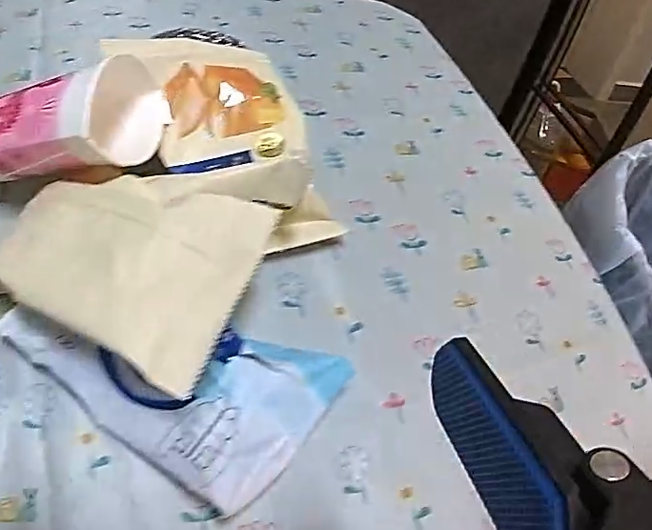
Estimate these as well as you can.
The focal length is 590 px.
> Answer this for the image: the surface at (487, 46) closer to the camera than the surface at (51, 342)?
no
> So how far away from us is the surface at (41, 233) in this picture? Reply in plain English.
The surface at (41, 233) has a depth from the camera of 22.6 centimeters.
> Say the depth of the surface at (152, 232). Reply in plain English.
The depth of the surface at (152, 232) is 22.5 centimeters.
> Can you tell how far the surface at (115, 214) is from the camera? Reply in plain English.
Relative to the camera, the surface at (115, 214) sits at a depth of 22.9 centimeters.
